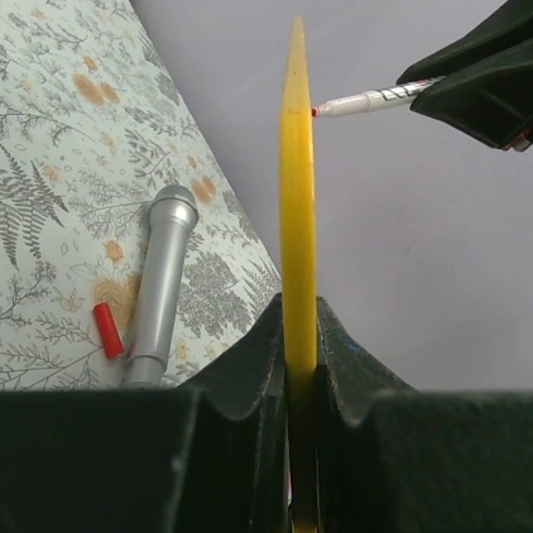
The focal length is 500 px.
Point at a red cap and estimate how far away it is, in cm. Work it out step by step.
Pixel: (113, 347)
Endpoints: (99, 305), (116, 356)
Size in the image = √((116 − 99)² + (356 − 305)²) = 54 px
Physical size ≈ 4.1 cm
Depth = focal length × physical size / size in the image = 500 × 4.1 / 54 = 38.0 cm
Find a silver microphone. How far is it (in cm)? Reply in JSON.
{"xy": [172, 210], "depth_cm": 48.2}
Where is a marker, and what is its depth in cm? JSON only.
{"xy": [371, 101], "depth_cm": 24.1}
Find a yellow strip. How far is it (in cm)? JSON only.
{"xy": [296, 177], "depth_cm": 8.7}
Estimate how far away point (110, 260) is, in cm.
41.9
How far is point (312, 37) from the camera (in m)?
0.758
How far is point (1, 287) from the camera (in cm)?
31.2
